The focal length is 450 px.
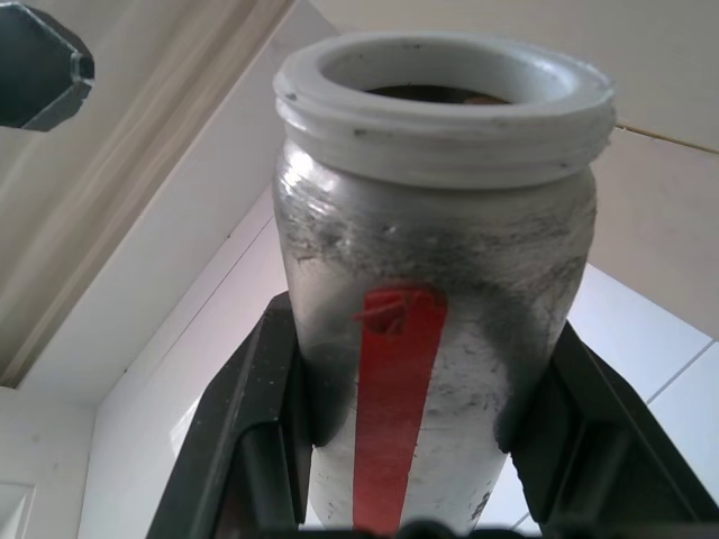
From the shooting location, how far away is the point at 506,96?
63 millimetres

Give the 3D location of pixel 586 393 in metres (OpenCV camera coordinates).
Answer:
(0.033, 0.018, 0.064)

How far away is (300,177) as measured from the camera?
0.056m

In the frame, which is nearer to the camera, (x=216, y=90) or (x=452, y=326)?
(x=452, y=326)

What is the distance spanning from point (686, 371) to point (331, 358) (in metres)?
0.550

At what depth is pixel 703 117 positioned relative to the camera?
18.5 cm

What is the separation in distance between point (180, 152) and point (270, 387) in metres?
1.044

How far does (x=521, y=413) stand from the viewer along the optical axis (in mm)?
71

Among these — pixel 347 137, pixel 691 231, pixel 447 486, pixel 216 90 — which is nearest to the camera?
pixel 347 137

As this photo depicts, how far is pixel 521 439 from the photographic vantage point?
0.076 m

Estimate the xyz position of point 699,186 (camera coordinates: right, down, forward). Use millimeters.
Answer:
(182, -46, 236)

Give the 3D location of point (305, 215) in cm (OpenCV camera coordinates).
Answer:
(-0.7, -0.7, 5.6)

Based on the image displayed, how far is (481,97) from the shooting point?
0.064 metres

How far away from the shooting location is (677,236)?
30.9 centimetres

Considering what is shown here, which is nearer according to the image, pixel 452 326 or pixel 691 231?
pixel 452 326

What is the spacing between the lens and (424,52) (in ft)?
0.202

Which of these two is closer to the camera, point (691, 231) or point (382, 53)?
point (382, 53)

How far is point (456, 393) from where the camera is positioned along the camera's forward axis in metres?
0.061

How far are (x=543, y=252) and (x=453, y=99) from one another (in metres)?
0.027

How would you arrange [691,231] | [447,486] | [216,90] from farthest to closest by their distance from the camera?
[216,90], [691,231], [447,486]

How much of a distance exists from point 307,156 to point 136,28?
102.3 cm
